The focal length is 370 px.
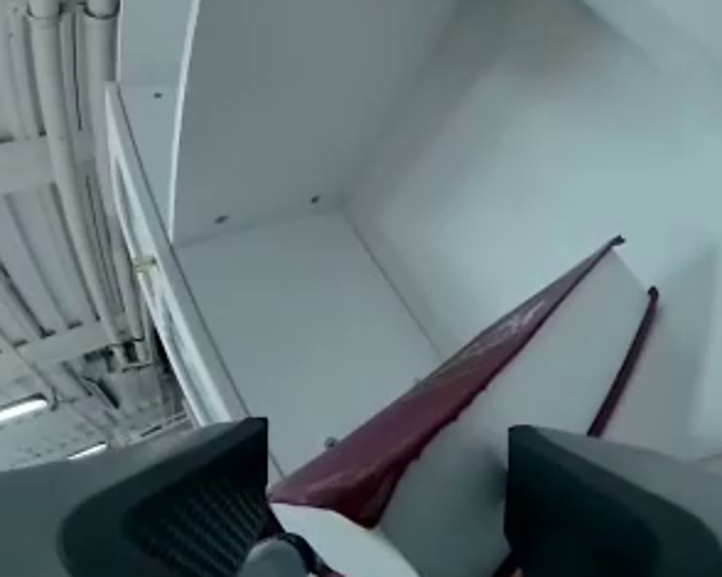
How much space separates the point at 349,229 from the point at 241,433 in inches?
17.63

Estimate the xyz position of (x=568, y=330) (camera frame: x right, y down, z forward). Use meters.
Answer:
(0.088, 0.019, 0.146)

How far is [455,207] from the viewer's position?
0.375 meters

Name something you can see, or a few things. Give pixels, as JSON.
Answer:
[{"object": "book", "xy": [467, 369]}]

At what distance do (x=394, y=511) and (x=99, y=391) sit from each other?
4384 mm

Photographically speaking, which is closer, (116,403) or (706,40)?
(706,40)

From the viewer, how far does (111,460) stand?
62 mm

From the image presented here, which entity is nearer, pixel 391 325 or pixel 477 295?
pixel 477 295

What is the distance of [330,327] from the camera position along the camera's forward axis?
16.92 inches

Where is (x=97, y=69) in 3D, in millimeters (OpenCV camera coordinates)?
(-807, -631, 884)

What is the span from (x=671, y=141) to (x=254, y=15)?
1.019 ft

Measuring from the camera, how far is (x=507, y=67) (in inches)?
10.93

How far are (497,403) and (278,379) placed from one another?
29.5 cm

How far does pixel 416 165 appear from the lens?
39.5cm

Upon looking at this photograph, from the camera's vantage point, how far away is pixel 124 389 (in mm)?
3662

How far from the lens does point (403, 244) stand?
0.452m

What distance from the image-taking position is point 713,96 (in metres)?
0.169

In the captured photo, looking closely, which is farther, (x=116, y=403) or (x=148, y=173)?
(x=116, y=403)
